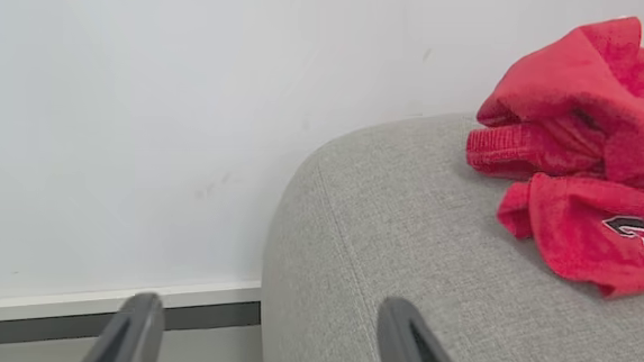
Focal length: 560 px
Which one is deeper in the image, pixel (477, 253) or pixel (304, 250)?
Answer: pixel (304, 250)
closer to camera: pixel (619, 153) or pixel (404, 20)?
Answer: pixel (619, 153)
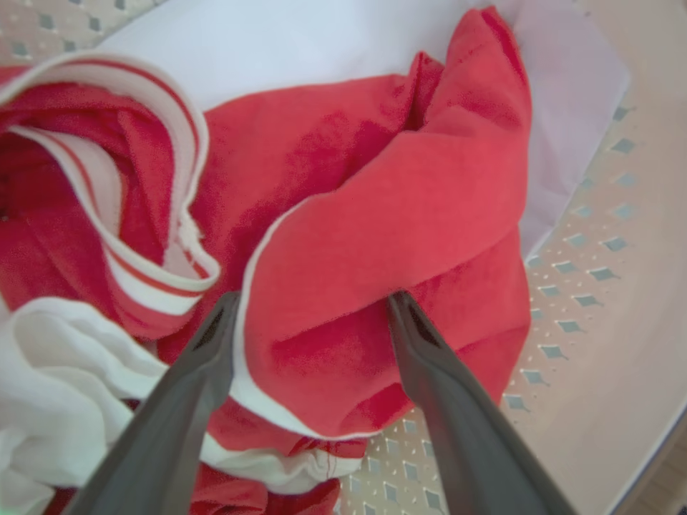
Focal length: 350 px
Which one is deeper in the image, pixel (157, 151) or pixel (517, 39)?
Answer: pixel (517, 39)
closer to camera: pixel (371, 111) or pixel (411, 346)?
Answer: pixel (411, 346)
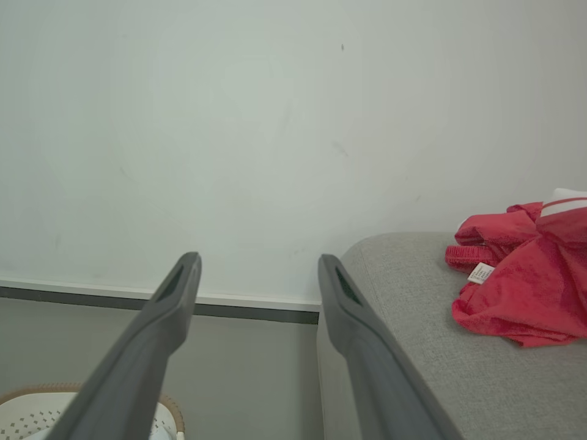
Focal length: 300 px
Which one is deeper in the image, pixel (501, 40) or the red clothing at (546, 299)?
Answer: pixel (501, 40)
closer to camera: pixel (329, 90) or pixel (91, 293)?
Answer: pixel (329, 90)
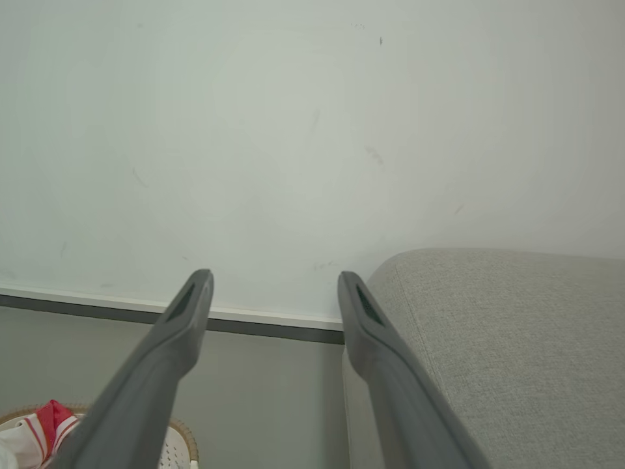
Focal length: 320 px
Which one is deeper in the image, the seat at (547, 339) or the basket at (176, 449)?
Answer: basket
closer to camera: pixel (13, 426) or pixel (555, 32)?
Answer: pixel (13, 426)
